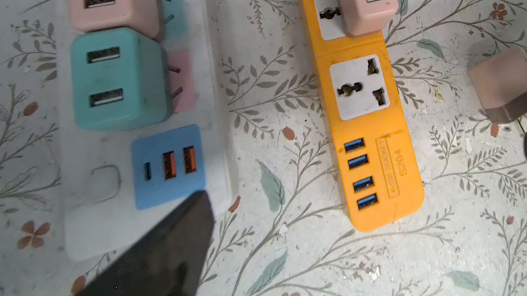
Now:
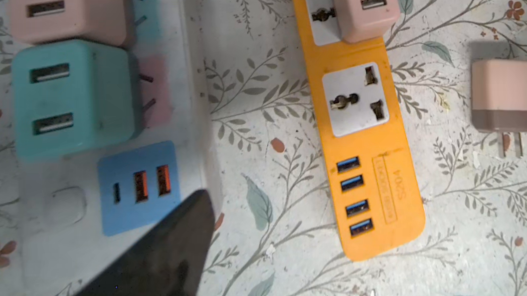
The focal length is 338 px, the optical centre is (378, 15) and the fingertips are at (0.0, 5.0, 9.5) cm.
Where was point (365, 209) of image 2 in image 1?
[371, 185]
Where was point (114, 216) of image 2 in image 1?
[146, 192]
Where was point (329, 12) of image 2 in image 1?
[334, 11]
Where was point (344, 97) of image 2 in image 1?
[349, 86]
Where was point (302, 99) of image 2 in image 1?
[310, 91]
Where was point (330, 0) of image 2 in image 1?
[336, 0]
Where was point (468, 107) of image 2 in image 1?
[460, 97]
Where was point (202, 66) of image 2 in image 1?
[220, 62]
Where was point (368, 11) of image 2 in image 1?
[371, 4]
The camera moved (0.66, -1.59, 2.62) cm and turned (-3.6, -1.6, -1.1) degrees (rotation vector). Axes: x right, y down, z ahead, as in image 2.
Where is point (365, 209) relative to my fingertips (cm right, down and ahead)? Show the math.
In image 1: (371, 185)
Lens distortion: small
Without the rotation = (371, 185) rotated by (3.6, 1.6, 1.1) degrees = (378, 159)
Parallax in y = 159 - 209 = -50 px
Pixels from centre = 159 - 15 = 144 px
Depth = (focal length · move down - pixels from centre · move ahead) / parallax = (338 · (-1.59) - 144 · 2.62) / (-50) = (-537.42 - 377.28) / (-50) = -914.7 / (-50) = 18.3 cm
Right of the camera ≈ -0.7 cm
Down from the camera ≈ 9.9 cm
From the fingertips = (right, down, depth) - fingertips = (-0.7, 9.9, 18.3) - (0.0, 5.0, 9.5) = (-0.7, 4.9, 8.8) cm
Between the fingers? no
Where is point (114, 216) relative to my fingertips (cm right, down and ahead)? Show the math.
In image 1: (146, 192)
Lens distortion: small
Without the rotation = (146, 192) rotated by (3.6, 1.6, 1.1) degrees = (163, 159)
Parallax in y = 159 - 216 = -57 px
Pixels from centre = 159 - 15 = 144 px
Depth = (focal length · move down - pixels from centre · move ahead) / parallax = (338 · (-1.59) - 144 · 2.62) / (-57) = (-537.42 - 377.28) / (-57) = -914.7 / (-57) = 16.0 cm
Right of the camera ≈ -12.5 cm
Down from the camera ≈ 9.0 cm
From the fingertips = (right, down, depth) - fingertips = (-12.5, 9.0, 16.0) - (0.0, 5.0, 9.5) = (-12.5, 4.0, 6.5) cm
Between the fingers? no
